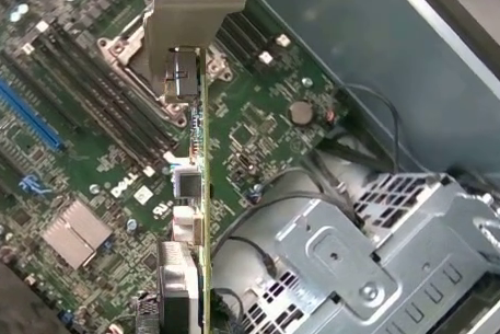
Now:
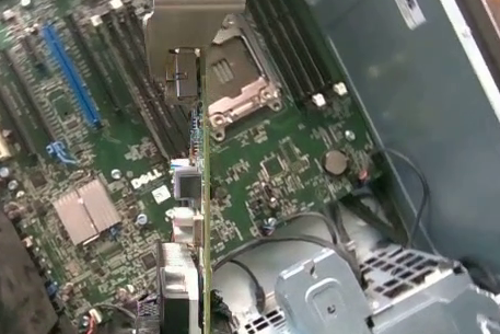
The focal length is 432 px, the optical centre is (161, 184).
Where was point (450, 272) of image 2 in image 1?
[438, 185]
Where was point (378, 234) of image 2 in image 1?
[364, 169]
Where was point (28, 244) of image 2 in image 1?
[32, 282]
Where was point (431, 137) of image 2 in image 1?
[381, 60]
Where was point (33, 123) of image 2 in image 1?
[0, 165]
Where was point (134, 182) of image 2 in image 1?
[113, 191]
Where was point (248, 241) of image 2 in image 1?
[241, 214]
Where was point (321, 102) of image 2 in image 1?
[268, 59]
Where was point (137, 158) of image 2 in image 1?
[109, 167]
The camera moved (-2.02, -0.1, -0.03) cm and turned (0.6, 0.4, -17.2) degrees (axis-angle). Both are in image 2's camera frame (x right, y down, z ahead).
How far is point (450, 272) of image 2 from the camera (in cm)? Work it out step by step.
Match in image 1: (438, 185)
Lens distortion: small
Without the rotation = (438, 185) rotated by (-0.6, -0.4, 17.2) degrees = (421, 271)
Disparity in x = 421 - 450 = -29 px
Pixels from centre = 421 - 161 = 260 px
Depth = (focal length * move right - pixels from centre * move ahead) / disparity = (432 * (-2.02) - 260 * (-0.03)) / (-29) = (-872.64 - (-7.8)) / (-29) = -864.84 / (-29) = 29.8 cm
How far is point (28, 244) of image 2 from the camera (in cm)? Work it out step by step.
Match in image 1: (32, 282)
Lens distortion: small
Without the rotation = (32, 282) rotated by (-0.6, -0.4, 17.2) degrees = (4, 244)
Disparity in x = 4 - 28 = -24 px
Pixels from centre = 4 - 161 = -157 px
Depth = (focal length * move right - pixels from centre * move ahead) / disparity = (432 * (-2.02) - (-157) * (-0.03)) / (-24) = (-872.64 - 4.71) / (-24) = -877.35 / (-24) = 36.6 cm
